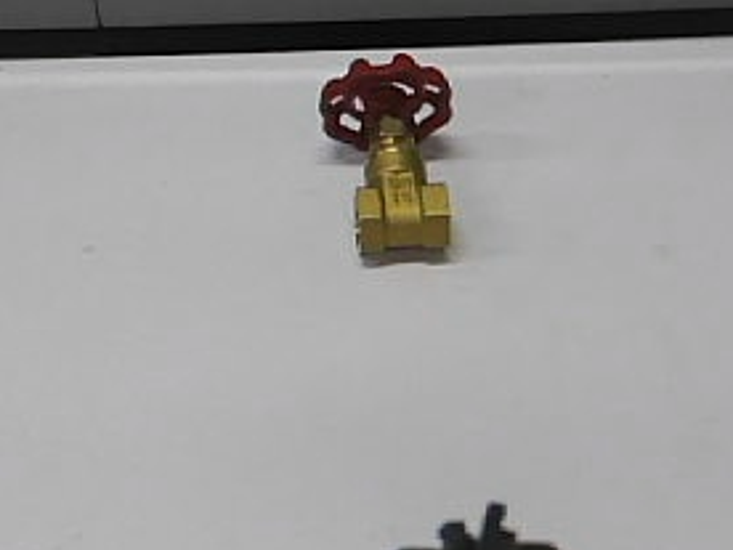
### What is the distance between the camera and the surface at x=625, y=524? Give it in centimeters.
40.0

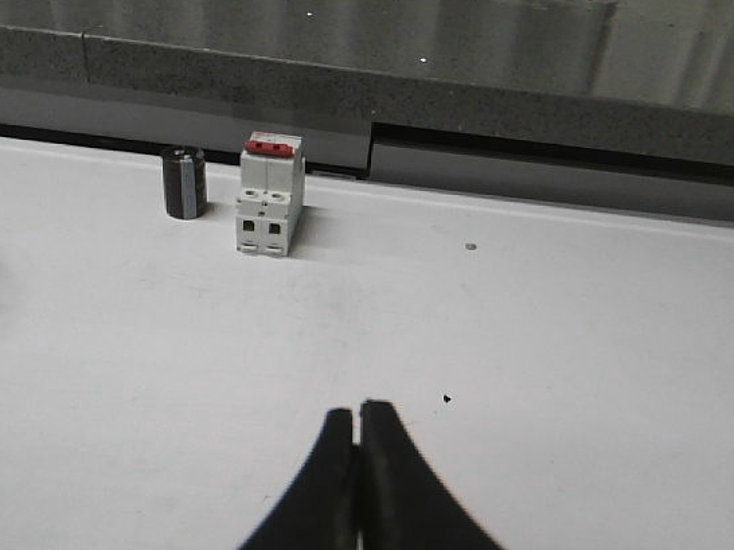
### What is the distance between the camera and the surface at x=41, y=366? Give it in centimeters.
34.5

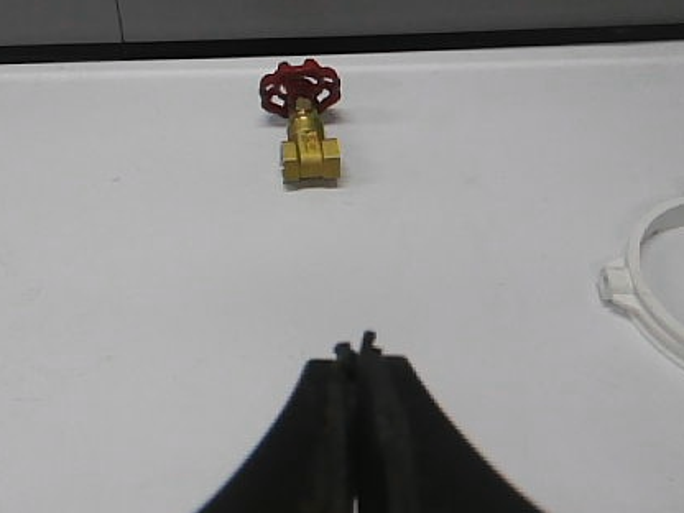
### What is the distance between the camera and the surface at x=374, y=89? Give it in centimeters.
54.9

